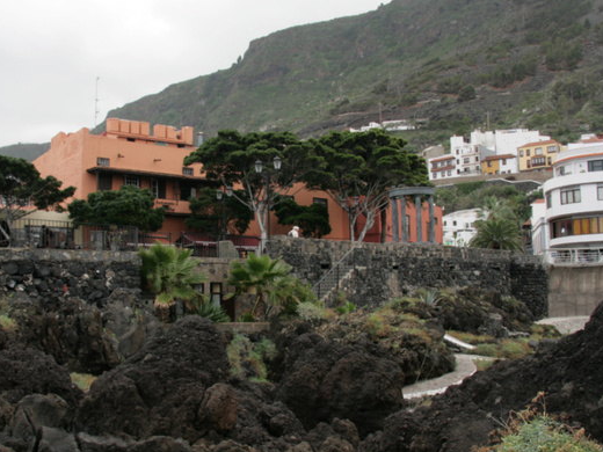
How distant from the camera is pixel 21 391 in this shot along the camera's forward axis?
28.5 feet

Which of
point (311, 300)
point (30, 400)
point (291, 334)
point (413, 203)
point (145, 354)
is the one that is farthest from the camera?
point (413, 203)

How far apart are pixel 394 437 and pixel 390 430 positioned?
145 millimetres

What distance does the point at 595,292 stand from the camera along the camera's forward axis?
3247cm

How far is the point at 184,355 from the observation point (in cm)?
938

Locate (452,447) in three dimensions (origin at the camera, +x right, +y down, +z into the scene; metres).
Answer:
(1.60, 2.36, 7.70)

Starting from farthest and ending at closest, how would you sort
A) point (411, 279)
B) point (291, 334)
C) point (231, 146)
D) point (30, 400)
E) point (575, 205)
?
point (575, 205) → point (231, 146) → point (411, 279) → point (291, 334) → point (30, 400)

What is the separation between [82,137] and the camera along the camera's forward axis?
34.7m

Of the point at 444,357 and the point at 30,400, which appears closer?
the point at 30,400

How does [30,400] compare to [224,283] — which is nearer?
[30,400]

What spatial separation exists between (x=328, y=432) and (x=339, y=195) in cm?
2860

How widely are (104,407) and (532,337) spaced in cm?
1710

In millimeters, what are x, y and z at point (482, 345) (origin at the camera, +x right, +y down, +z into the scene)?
(4813, 3192, 19358)

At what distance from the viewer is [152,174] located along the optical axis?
3577 cm

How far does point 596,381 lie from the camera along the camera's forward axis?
24.3 ft

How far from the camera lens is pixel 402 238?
101ft

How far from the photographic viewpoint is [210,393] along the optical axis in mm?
8214

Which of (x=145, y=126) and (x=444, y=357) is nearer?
(x=444, y=357)

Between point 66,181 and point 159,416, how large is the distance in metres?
29.9

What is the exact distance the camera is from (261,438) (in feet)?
27.2

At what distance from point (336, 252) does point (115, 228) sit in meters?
7.32

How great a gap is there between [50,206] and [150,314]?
1916 cm

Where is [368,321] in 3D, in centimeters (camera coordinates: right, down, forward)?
(164, 237, 1794)
